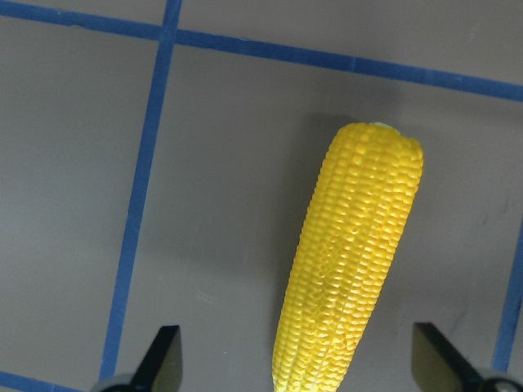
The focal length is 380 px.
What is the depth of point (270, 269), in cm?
23.5
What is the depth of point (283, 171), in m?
0.23
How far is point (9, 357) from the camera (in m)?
0.25
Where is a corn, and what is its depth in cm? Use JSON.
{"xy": [369, 177], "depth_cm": 18.6}
